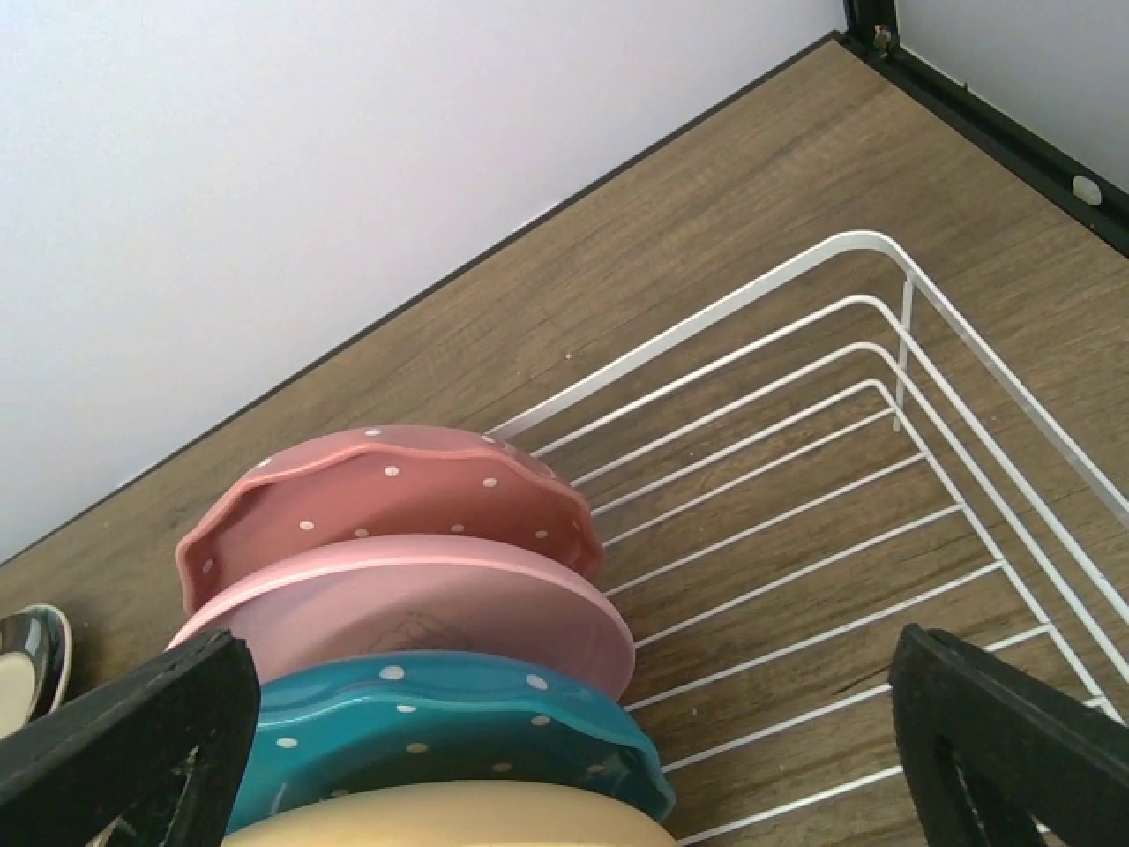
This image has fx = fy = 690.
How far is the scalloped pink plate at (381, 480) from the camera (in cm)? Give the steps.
True size ~ 15.8 cm
Edges: (195, 527), (580, 494)
Size in pixels = sqrt((580 - 195)**2 + (527 - 494)**2) = 386 px
Distance from the camera = focal length * true size / size in pixels = 690 * 15.8 / 386 = 28.2 cm
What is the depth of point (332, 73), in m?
0.521
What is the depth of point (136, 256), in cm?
58.7
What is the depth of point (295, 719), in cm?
20.4
